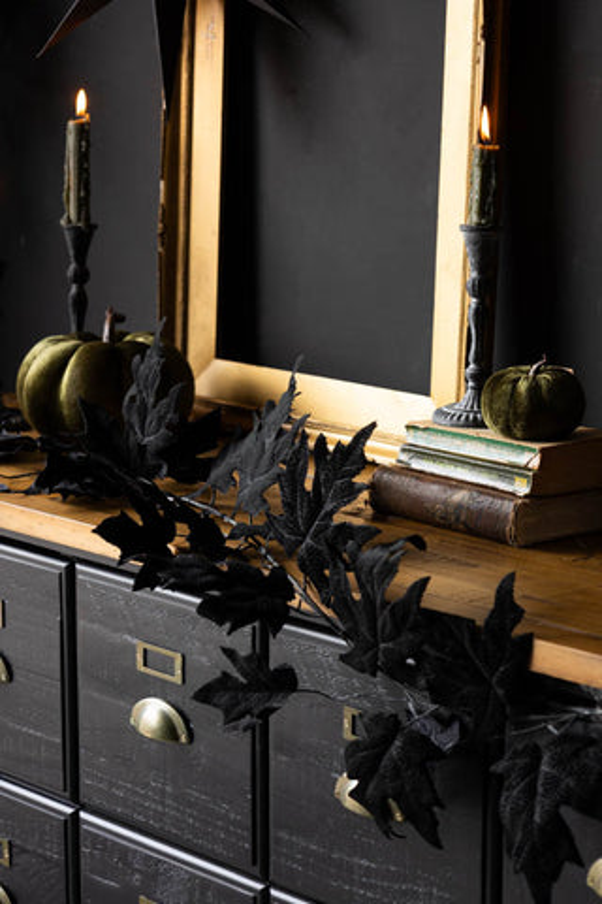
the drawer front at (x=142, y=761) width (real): 0.6 ft
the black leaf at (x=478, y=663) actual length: 0.4 ft
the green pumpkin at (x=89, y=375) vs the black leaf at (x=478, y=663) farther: The green pumpkin
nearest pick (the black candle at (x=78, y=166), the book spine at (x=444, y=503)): The book spine
